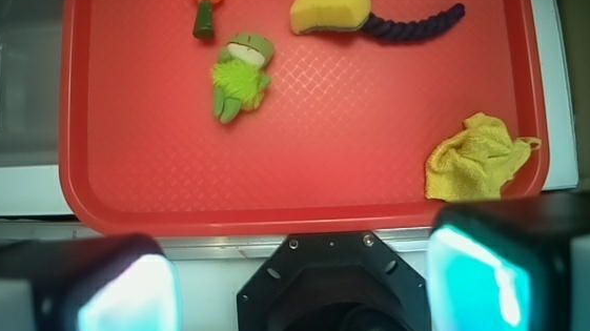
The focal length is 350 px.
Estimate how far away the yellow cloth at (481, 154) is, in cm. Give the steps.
True span ≈ 8.2 cm
Endpoints: (446, 200), (505, 125)
Span in the image = √((505 − 446)² + (200 − 125)²) = 95 px
Depth = focal length × true span ÷ span in the image = 350 × 8.2 ÷ 95 = 30.2 cm
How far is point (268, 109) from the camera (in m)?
0.312
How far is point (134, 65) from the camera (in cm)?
31.4
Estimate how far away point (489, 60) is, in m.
0.319
